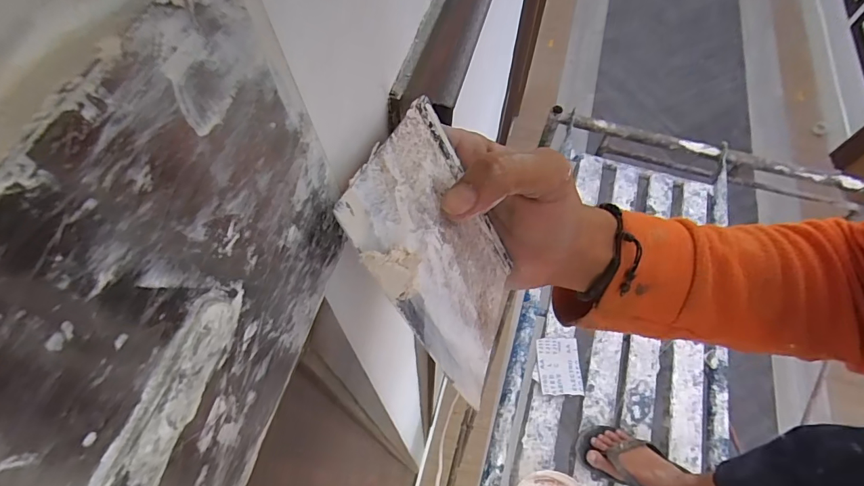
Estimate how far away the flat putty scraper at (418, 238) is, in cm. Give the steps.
Opposite edges: (359, 168), (480, 408)
Actual size ~ 12.0 cm
Apparent size = sqrt((480 - 359)**2 + (408 - 168)**2) = 269 px
Focal length ~ 440 px
Distance from the camera = focal length * actual size / apparent size = 440 * 12.0 / 269 = 19.6 cm
